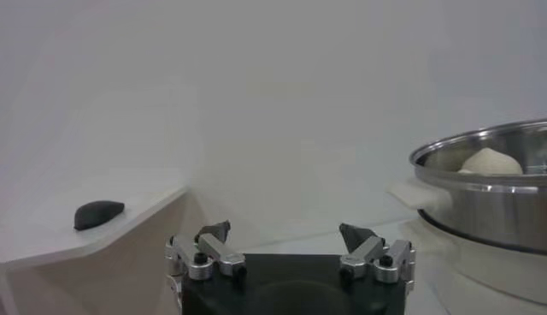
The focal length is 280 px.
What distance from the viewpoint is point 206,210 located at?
0.74 metres

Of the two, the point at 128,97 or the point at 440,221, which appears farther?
the point at 128,97

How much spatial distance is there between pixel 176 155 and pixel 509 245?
66.2 centimetres

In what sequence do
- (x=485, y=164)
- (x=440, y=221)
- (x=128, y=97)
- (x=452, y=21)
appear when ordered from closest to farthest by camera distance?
(x=440, y=221)
(x=485, y=164)
(x=452, y=21)
(x=128, y=97)

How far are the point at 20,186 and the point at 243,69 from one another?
0.68 m

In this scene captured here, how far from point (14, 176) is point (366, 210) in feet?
3.08

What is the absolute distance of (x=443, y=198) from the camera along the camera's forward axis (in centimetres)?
31.3

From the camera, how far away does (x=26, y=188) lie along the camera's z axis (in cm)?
75.6

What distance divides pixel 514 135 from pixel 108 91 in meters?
0.84

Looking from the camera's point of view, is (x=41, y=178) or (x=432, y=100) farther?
(x=41, y=178)

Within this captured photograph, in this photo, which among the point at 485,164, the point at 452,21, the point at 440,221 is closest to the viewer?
the point at 440,221

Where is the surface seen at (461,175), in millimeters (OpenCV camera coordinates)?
(196, 17, 293)

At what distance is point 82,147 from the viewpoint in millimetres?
725

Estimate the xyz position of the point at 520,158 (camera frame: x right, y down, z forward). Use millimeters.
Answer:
(380, 0, 431)

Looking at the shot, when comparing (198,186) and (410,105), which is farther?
(198,186)

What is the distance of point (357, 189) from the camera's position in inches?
27.95

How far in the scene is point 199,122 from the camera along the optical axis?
2.287ft

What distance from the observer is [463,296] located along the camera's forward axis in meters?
0.35

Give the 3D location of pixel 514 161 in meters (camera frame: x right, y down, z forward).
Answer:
(0.353, 0.004, 0.411)

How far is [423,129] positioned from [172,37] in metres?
0.64

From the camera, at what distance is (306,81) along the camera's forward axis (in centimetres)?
66.4

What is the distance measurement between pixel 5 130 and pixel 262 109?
671 millimetres

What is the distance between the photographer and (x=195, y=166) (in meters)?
0.72
